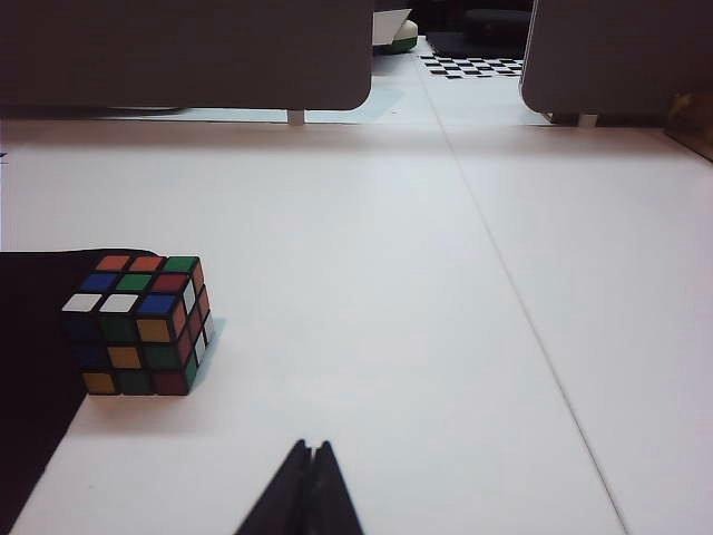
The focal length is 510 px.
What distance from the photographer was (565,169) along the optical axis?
0.580 meters

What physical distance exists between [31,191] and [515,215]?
47.3 cm

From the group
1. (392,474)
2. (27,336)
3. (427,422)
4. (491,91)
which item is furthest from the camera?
(491,91)

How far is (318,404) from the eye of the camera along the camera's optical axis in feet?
0.932

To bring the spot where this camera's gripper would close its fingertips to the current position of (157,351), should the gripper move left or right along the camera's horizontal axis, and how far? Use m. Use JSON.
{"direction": "left", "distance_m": 0.100}

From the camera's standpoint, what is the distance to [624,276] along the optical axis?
39.7 centimetres

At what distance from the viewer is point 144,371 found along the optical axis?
0.277m

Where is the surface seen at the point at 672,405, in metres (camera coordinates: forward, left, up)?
(0.287, -0.175, -0.079)

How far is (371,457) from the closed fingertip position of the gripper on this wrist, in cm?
17.0

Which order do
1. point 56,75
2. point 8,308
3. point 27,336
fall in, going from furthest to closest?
point 56,75 > point 8,308 > point 27,336

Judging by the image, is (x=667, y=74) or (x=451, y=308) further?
(x=667, y=74)

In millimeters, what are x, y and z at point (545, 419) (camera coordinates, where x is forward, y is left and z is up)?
(277, -99, -84)

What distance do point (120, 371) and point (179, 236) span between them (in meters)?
0.181

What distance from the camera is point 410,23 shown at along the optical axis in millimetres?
1092

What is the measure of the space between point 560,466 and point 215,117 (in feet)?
2.072

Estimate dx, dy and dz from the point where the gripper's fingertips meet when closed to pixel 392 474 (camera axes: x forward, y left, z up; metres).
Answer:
(0.152, -0.023, -0.064)

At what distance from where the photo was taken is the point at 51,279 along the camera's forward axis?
1.229ft

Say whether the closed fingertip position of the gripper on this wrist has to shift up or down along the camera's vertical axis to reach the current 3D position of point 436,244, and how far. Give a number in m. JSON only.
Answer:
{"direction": "up", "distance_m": 0.055}

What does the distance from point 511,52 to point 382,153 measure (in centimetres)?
65.2

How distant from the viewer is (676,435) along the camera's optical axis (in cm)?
27.0

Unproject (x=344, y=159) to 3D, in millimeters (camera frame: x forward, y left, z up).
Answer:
(593, 21, 124)

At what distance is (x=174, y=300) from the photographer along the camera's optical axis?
0.267 m

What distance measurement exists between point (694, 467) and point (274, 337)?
0.795 feet

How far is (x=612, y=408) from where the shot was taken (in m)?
0.285

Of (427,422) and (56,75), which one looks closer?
(427,422)

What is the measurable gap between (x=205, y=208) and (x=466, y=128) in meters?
0.387

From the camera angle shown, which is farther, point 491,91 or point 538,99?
point 491,91
